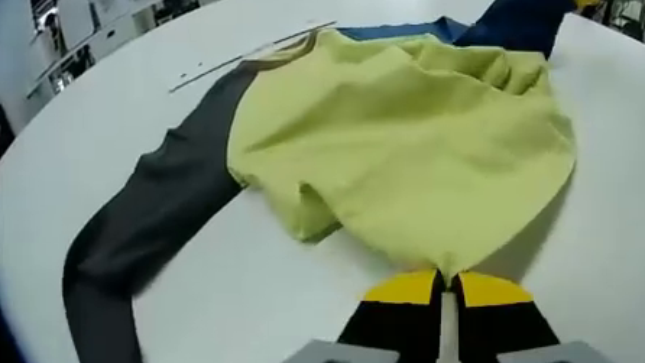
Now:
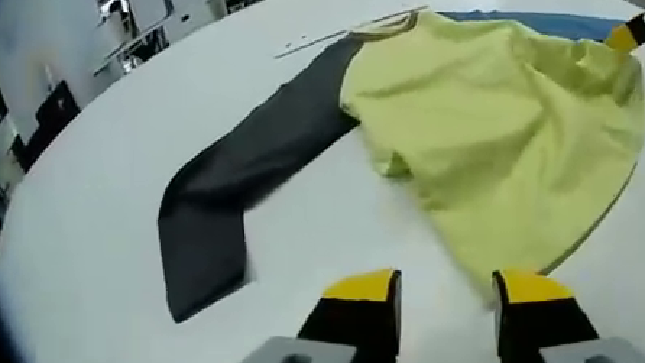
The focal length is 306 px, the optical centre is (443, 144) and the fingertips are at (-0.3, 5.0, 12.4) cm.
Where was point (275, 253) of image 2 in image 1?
[173, 345]
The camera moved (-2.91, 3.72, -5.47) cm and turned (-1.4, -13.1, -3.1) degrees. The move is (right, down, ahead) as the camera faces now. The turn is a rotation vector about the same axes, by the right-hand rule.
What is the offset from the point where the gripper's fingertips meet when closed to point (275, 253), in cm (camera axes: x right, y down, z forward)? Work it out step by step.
Match in image 1: (173, 345)
Lens distortion: too large to triangulate
Depth ~ 17.5 cm
Right of the camera ~ -11.3 cm
Down from the camera ~ 7.4 cm
Offset = (right, down, depth) - fingertips = (-11.3, 7.4, 17.5) - (-0.3, 5.0, 12.4) = (-11.0, 2.4, 5.1) cm
Between the fingers? no
